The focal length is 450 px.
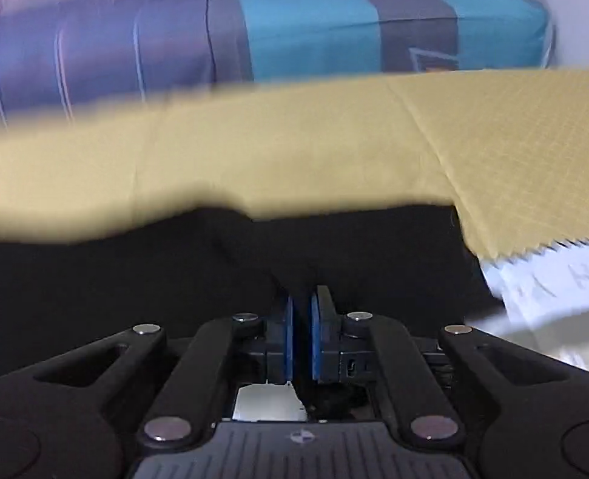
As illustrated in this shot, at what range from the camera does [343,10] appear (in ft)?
2.598

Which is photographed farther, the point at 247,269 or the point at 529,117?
the point at 529,117

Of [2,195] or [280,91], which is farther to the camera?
[280,91]

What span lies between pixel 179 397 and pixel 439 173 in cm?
27.5

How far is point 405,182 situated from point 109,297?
0.658 ft

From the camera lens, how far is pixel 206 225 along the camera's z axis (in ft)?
0.922

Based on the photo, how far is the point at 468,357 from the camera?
0.079 meters

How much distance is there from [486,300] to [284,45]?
692 mm

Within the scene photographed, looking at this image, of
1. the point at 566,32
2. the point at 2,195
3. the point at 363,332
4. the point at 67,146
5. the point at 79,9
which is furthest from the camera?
the point at 79,9

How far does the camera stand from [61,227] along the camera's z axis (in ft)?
0.949

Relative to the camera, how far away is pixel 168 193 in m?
0.309

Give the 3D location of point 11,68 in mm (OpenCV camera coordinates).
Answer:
(-579, -329, 748)

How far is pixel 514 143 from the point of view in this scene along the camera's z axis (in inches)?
12.93

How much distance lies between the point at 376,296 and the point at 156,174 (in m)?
0.191

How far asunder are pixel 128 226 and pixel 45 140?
18.8 cm

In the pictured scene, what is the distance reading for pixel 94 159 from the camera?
0.352 metres

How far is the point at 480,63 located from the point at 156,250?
814 mm

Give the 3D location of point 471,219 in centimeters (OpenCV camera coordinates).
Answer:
(10.9, -1.1, 26.7)

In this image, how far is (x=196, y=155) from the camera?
1.121ft

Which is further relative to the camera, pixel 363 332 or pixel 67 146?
pixel 67 146

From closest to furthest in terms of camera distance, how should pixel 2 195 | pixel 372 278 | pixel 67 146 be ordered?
1. pixel 372 278
2. pixel 2 195
3. pixel 67 146

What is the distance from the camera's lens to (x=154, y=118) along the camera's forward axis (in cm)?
39.6

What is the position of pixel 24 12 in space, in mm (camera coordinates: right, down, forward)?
(-732, -583, 952)
